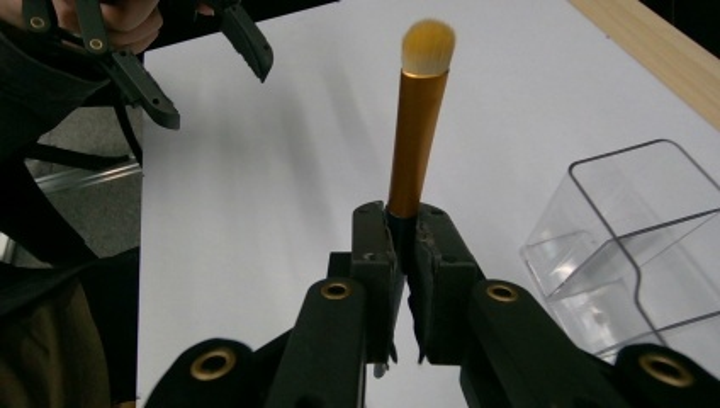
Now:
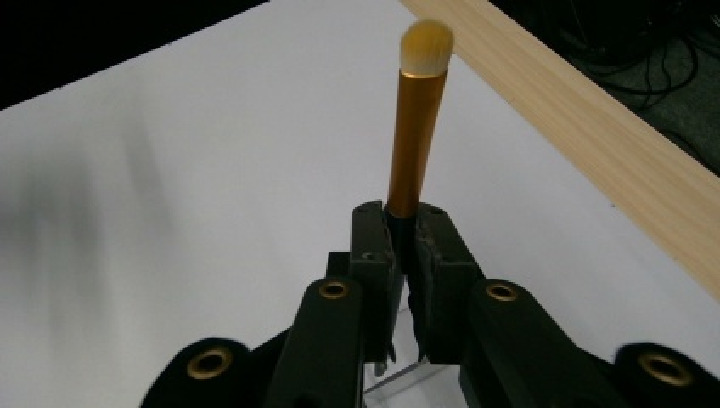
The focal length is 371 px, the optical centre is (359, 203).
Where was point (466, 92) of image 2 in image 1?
[620, 70]
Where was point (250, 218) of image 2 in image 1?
hidden
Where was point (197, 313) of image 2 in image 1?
hidden
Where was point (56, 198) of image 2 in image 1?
[244, 111]
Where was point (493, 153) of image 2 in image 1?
[648, 123]
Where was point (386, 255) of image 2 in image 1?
on the gripper
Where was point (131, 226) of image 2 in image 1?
[311, 141]
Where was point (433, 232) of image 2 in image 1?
on the gripper
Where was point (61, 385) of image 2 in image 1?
[260, 251]
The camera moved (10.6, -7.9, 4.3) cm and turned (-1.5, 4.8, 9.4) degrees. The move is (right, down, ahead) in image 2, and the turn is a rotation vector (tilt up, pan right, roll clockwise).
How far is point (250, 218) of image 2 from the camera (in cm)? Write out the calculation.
Match in image 1: hidden, so can't triangulate
Estimated depth ≈ 29.9 cm
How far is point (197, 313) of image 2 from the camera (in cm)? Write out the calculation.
Match in image 1: hidden, so can't triangulate
Estimated depth ≈ 26.5 cm
